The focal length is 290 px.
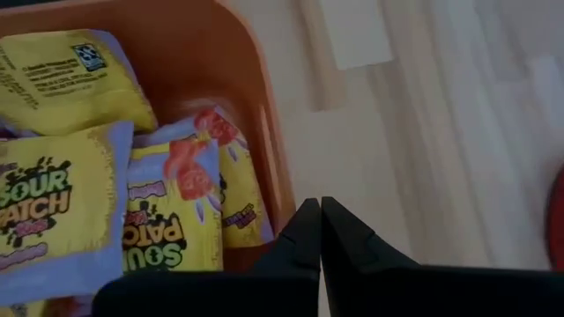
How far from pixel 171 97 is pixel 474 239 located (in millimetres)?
214

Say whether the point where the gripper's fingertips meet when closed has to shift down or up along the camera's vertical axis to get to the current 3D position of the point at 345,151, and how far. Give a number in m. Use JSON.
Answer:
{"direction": "up", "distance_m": 0.024}

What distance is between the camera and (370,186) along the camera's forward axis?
189 millimetres

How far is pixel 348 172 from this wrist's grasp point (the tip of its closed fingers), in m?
0.088

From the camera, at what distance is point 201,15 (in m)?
0.123

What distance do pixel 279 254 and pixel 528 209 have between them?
0.688 feet

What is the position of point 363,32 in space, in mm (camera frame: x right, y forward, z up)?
(57, 204, 92)

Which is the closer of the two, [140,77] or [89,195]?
[89,195]

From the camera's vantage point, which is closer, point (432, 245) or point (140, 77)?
point (140, 77)

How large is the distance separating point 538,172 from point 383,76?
125 mm

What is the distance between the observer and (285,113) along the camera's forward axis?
0.194 meters

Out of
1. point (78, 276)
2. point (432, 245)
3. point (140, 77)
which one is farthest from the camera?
point (432, 245)

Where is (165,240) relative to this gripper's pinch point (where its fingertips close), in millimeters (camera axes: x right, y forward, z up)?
(-65, 21, -18)

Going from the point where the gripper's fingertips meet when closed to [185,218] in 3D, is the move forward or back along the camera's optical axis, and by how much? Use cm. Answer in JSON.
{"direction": "forward", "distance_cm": 2.3}

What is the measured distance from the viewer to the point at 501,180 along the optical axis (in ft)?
0.635

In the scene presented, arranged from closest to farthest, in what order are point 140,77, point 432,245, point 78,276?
1. point 78,276
2. point 140,77
3. point 432,245

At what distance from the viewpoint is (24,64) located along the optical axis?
0.401 feet

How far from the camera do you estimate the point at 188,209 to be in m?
0.133

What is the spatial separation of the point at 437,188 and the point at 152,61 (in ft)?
0.622

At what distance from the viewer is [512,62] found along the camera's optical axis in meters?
0.206

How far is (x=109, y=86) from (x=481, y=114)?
232mm

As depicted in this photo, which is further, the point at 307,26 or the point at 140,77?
the point at 307,26

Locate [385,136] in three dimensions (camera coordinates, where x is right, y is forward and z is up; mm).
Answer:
(69, 194, 17)

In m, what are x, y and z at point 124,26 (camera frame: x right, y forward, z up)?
(-0.071, 0.125, 0.059)

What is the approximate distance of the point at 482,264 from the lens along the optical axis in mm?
185

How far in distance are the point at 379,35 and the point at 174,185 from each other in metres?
0.172

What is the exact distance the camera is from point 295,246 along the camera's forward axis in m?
0.067
